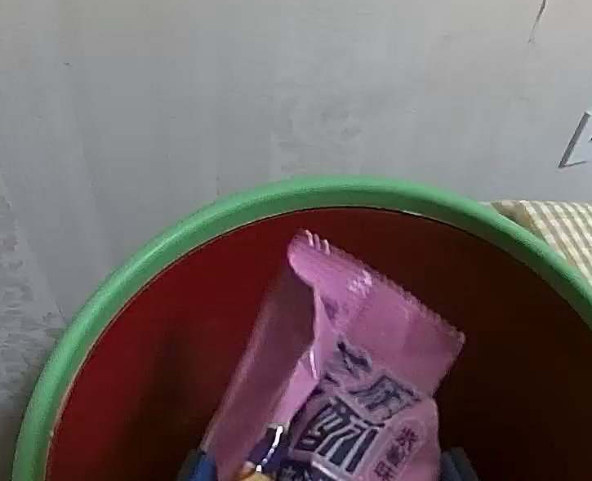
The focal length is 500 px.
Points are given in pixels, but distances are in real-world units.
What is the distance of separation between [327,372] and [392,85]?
0.300m

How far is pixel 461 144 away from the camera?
0.466 meters

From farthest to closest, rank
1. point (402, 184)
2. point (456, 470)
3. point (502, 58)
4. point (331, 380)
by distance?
point (502, 58) → point (402, 184) → point (331, 380) → point (456, 470)

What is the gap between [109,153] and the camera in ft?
0.943

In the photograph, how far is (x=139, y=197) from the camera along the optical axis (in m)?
0.321

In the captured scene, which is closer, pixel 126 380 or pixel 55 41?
pixel 126 380

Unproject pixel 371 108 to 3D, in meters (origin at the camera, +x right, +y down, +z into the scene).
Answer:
(0.057, -0.104, 0.378)

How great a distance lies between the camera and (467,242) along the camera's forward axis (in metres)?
0.216

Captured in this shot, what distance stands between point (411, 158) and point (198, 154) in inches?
8.06

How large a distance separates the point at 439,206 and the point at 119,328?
0.143 meters

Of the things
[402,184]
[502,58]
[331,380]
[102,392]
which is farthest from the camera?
[502,58]

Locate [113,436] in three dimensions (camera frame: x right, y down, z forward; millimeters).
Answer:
(-76, 77, 185)

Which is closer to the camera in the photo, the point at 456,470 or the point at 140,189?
the point at 456,470

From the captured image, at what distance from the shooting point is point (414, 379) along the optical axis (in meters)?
0.126

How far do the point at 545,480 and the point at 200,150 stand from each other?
0.925ft

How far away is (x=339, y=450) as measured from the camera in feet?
0.345

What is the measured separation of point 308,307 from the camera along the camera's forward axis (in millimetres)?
131

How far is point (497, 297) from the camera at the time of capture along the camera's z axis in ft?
0.715

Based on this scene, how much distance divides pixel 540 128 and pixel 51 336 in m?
0.535

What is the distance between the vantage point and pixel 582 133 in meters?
0.575

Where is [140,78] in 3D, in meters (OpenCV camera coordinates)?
(-0.088, -0.094, 0.268)

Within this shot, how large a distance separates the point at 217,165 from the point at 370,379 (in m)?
0.245

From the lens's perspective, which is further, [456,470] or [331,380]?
[331,380]
